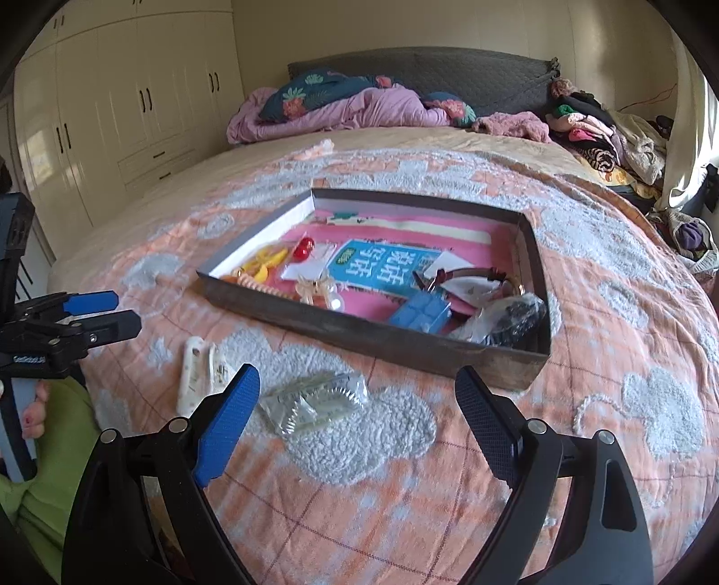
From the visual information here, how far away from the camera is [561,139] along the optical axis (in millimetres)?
1101

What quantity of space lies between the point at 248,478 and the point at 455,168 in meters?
0.657

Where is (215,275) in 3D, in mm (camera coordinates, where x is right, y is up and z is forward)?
(-147, 21, 259)

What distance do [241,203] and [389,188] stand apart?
276mm

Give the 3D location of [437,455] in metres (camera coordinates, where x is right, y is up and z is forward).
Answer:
(0.048, -0.095, 0.142)

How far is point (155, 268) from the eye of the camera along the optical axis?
0.329m

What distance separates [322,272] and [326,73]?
5.486ft

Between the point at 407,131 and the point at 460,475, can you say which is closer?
the point at 460,475

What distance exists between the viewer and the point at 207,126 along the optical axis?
1941mm

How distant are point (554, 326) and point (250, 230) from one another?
327mm

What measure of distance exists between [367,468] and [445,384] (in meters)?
0.077

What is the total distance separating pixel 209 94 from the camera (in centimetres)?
180.6

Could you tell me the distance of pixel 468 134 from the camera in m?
1.026

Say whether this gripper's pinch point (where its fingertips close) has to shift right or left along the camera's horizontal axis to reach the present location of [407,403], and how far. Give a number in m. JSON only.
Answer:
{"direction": "right", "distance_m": 0.032}

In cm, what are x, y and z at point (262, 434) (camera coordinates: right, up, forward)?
(-6.3, -9.2, 16.0)

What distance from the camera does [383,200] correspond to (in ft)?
1.175

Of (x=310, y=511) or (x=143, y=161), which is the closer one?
(x=310, y=511)

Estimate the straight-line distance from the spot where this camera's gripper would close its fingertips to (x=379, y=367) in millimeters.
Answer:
68

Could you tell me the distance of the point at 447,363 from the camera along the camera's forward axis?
0.556ft

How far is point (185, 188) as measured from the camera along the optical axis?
0.768 metres

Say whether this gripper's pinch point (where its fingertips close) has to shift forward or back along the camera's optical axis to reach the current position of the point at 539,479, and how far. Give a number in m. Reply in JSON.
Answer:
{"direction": "back", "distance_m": 0.084}

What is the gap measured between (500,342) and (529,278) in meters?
0.097

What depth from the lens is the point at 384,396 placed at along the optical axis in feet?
0.583

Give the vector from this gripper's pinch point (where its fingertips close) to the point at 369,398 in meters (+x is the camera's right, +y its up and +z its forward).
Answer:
(0.007, -0.033, 0.049)

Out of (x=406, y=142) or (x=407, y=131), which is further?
(x=407, y=131)

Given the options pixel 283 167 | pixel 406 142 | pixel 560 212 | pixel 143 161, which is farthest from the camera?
pixel 143 161

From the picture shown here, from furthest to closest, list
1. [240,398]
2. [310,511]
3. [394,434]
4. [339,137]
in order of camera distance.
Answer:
[339,137] > [394,434] > [310,511] > [240,398]
